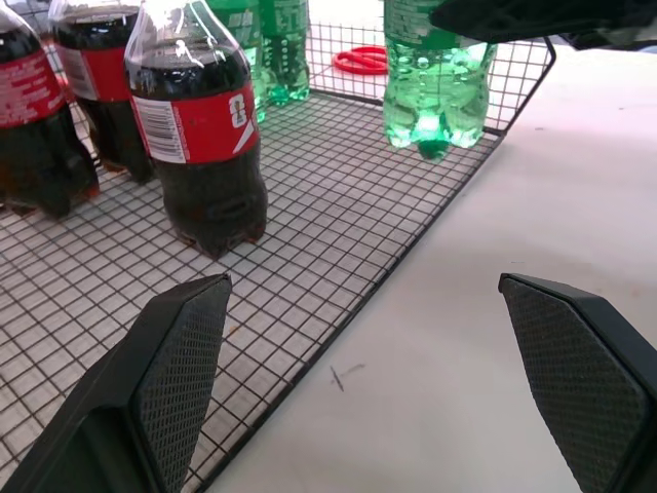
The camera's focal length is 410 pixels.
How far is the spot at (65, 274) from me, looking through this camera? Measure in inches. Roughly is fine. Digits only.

9

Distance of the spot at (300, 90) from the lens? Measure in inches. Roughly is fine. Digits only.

17

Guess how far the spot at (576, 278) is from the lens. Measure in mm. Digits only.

229

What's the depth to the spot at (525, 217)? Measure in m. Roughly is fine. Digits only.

0.27

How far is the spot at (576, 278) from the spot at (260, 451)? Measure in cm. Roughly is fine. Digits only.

19

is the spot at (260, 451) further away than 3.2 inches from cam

Yes.

